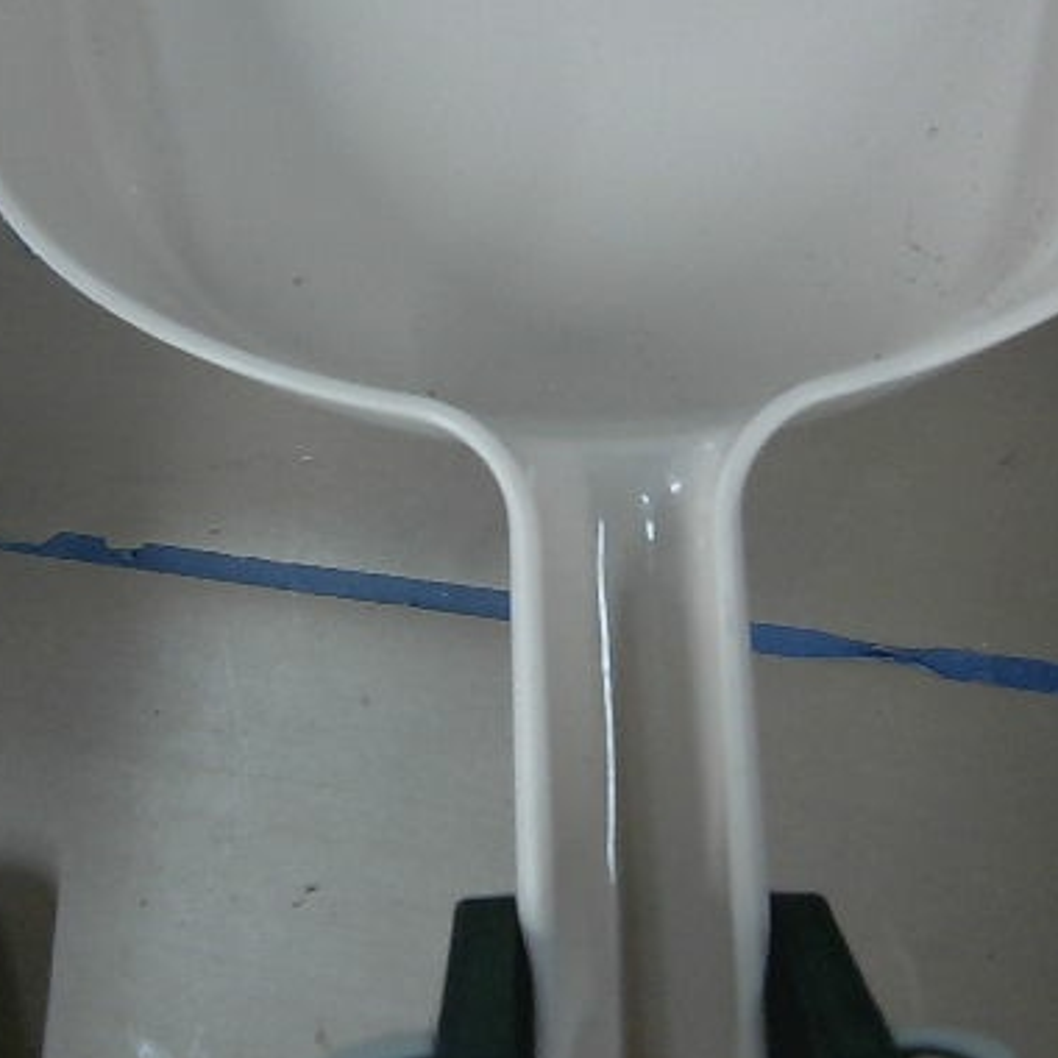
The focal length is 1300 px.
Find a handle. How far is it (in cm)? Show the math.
Position in the image: (633, 719)
Opposite edges: (518, 813), (755, 804)
Apparent size = √((755 − 518)² + (813 − 804)²) = 237 px
True size ≈ 2.8 cm
Distance = focal length × true size ÷ apparent size = 1300 × 2.8 ÷ 237 = 15.4 cm
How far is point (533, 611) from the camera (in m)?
0.162
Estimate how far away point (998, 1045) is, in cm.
39.9
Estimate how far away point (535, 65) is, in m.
0.251
